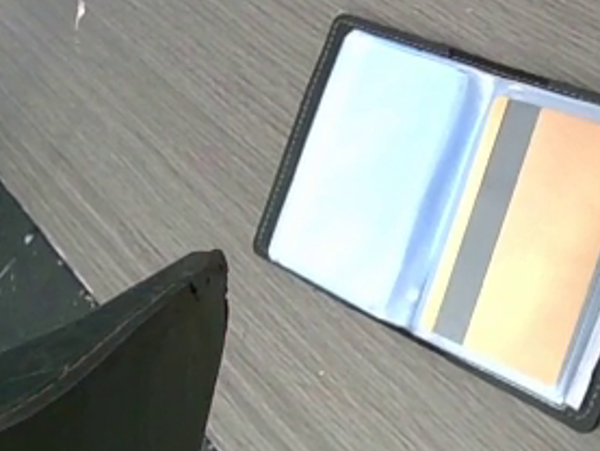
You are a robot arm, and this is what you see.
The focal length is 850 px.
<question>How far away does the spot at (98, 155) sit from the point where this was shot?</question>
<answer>Close to 42.9 centimetres.</answer>
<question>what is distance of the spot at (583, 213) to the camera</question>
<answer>26.4 centimetres or so.</answer>
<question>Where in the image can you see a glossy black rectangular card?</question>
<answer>I can't see the glossy black rectangular card here.</answer>
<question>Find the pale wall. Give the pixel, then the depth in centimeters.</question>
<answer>I don't see any pale wall in this image.</answer>
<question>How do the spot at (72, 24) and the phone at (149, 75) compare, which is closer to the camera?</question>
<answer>There isn't a phone in this view.</answer>
